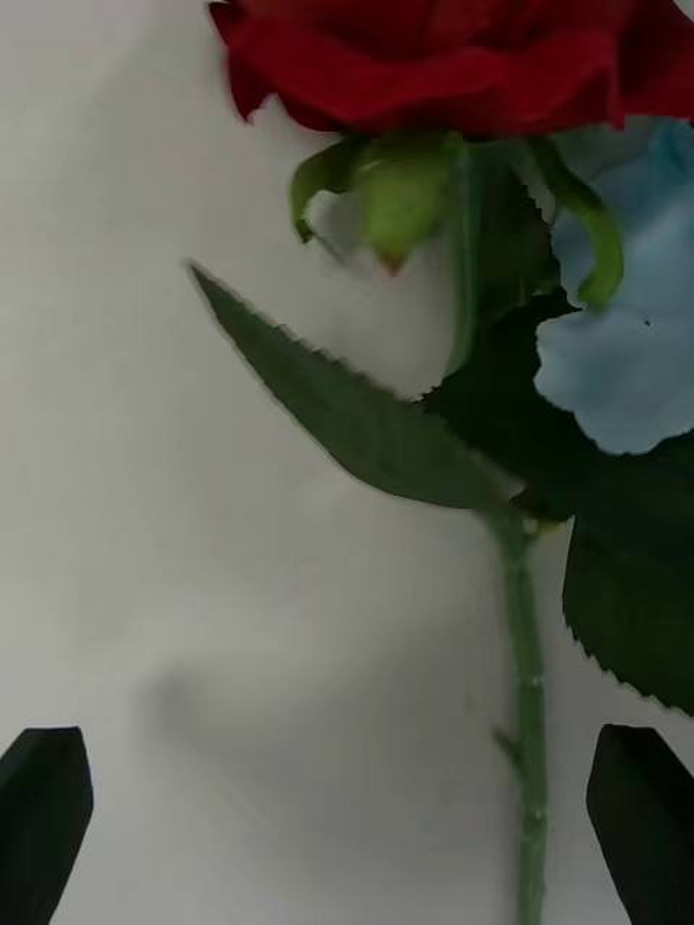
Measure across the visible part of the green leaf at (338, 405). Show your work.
Actual size ≈ 1.8 cm
Edge pixels: (316, 440), (358, 374)
Size in pixels = √((358 − 316)² + (440 − 374)²) = 78 px
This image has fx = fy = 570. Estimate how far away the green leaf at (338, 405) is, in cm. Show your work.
Distance from the camera = focal length × actual size / size in pixels = 570 × 1.8 / 78 = 13.2 cm
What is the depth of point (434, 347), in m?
0.129
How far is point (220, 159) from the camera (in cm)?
12.0
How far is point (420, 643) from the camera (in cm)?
13.9
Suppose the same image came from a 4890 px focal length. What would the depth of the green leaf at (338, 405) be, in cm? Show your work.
Distance from the camera = focal length × actual size / size in pixels = 4890 × 1.8 / 78 = 112.8 cm
